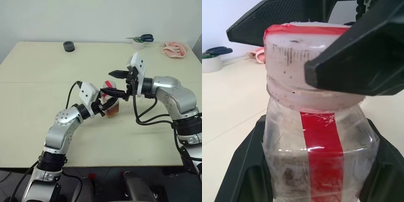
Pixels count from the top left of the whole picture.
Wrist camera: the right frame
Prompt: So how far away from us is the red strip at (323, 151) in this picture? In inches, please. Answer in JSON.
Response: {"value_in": 2.2}

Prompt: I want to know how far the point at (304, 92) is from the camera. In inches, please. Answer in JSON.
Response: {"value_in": 2.2}

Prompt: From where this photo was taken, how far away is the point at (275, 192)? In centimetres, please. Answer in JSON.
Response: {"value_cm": 6.3}

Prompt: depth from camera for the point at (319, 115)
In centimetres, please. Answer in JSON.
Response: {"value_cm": 6.1}

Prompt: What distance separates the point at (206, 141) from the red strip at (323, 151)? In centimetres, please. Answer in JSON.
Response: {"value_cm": 25.8}

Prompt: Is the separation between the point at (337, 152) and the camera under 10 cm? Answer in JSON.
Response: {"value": true}

